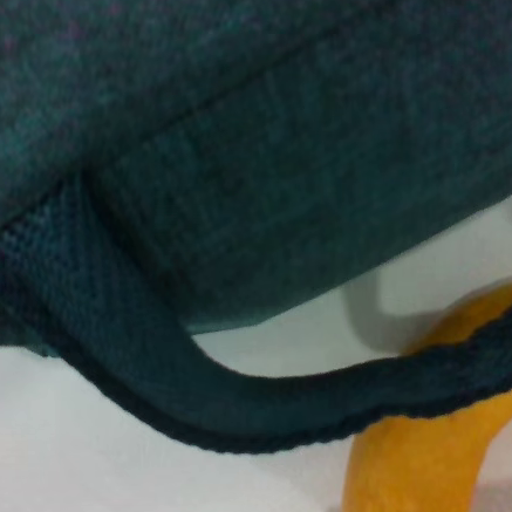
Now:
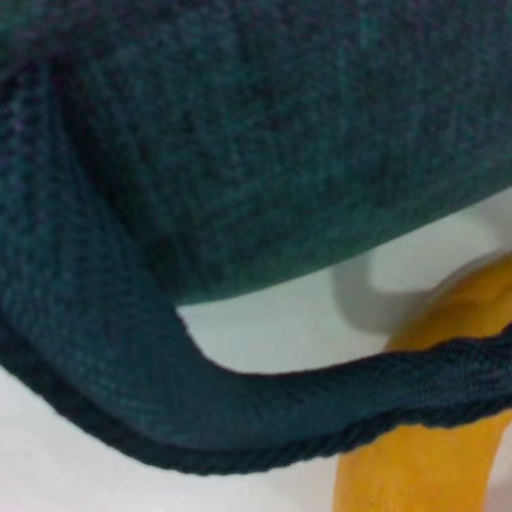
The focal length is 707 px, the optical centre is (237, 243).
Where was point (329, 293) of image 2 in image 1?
[345, 318]
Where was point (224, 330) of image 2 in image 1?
[253, 350]
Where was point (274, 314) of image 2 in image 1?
[296, 335]
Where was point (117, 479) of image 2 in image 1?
[164, 481]
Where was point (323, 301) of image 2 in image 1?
[339, 324]
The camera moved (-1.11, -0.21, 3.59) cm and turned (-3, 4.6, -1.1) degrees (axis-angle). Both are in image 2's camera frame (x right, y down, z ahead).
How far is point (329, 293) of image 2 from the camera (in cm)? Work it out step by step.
In image 1: (345, 318)
Lens distortion: small
With the camera's turn undone = (345, 318) rotated by (3, -4.6, 1.1) degrees = (286, 282)
Shift in x = 286 - 329 = -43 px
Pixels from centre = 286 - 237 = 49 px
Depth = (focal length * move right - pixels from centre * move ahead) / shift = (707 * (-1.11) - 49 * 3.59) / (-43) = (-784.77 - 175.91) / (-43) = -960.68 / (-43) = 22.3 cm
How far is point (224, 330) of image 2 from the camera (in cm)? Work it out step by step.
In image 1: (253, 350)
Lens distortion: small
With the camera's turn undone = (253, 350) rotated by (3, -4.6, 1.1) degrees = (195, 312)
Shift in x = 195 - 224 = -29 px
Pixels from centre = 195 - 237 = -42 px
Depth = (focal length * move right - pixels from centre * move ahead) / shift = (707 * (-1.11) - (-42) * 3.59) / (-29) = (-784.77 - (-150.78)) / (-29) = -633.99 / (-29) = 21.9 cm
